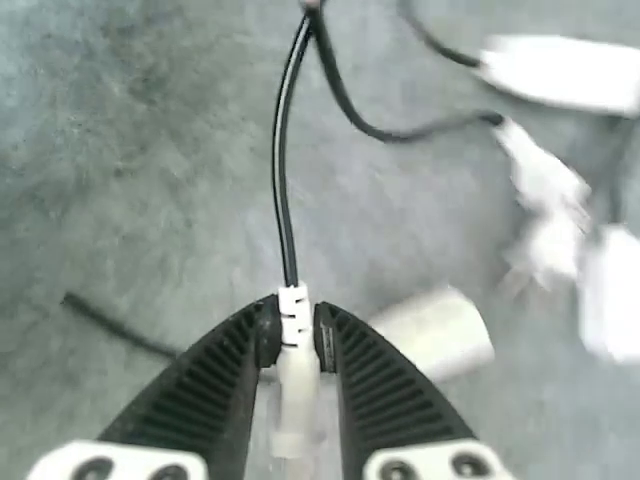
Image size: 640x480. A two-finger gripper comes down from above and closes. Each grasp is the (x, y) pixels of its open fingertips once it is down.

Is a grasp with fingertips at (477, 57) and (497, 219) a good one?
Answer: No

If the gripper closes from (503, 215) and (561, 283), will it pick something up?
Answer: Yes

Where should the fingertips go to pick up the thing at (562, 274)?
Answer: [[536, 166], [552, 306]]

